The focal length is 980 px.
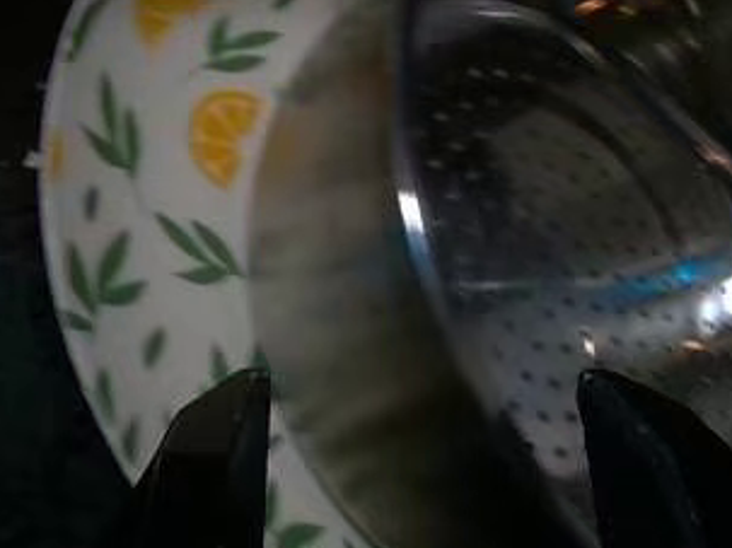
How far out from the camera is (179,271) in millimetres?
162

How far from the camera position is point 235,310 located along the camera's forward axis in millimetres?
167

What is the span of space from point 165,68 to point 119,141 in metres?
0.017

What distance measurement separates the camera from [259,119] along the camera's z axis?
17.7 cm

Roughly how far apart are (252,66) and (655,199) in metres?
0.099

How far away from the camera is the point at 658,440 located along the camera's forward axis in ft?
0.313

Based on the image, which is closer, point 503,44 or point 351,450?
point 351,450

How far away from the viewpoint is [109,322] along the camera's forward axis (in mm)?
153

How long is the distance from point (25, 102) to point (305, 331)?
0.058m

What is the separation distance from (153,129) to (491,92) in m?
0.078

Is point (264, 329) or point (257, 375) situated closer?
point (257, 375)

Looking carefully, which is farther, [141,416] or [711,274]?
[711,274]

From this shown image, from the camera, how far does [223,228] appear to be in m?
0.169

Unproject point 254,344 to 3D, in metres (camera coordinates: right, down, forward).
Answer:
(-0.019, 0.012, 0.167)

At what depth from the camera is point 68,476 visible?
144 mm

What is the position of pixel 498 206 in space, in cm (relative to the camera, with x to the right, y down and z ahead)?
(2.7, -1.4, 20.5)

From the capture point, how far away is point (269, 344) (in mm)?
165

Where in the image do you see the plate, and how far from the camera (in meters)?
(177, 107), 0.169 meters
